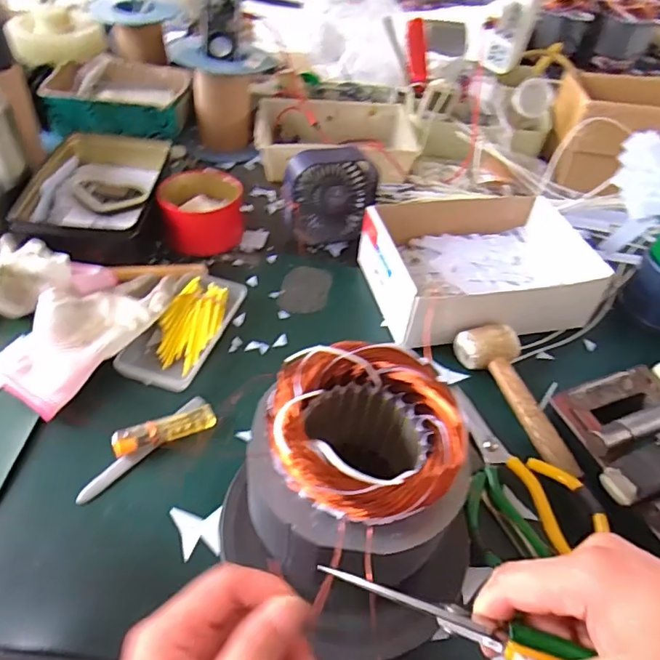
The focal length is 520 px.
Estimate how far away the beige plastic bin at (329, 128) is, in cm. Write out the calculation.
Edge pixels: (253, 142), (419, 142)
Actual size ≈ 26.6 cm
Size in the image = 419 - 253 = 166 px
Depth = focal length · actual size / size in the image = 520 · 26.6 / 166 = 83.3 cm
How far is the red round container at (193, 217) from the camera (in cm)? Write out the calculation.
Edge pixels: (204, 168), (204, 258)
Actual size ≈ 11.6 cm
Size in the image = 258 - 168 = 90 px
Depth = focal length · actual size / size in the image = 520 · 11.6 / 90 = 67.0 cm
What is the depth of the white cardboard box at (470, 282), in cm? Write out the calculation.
Edge pixels: (368, 285), (601, 256)
Actual size ≈ 28.2 cm
Size in the image = √((601 - 368)² + (285 - 256)²) = 235 px
Depth = focal length · actual size / size in the image = 520 · 28.2 / 235 = 62.4 cm
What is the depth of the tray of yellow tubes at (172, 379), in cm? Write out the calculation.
Edge pixels: (137, 381), (245, 286)
Actual size ≈ 15.4 cm
Size in the image = √((245 - 137)² + (381 - 286)²) = 144 px
Depth = focal length · actual size / size in the image = 520 · 15.4 / 144 = 55.6 cm
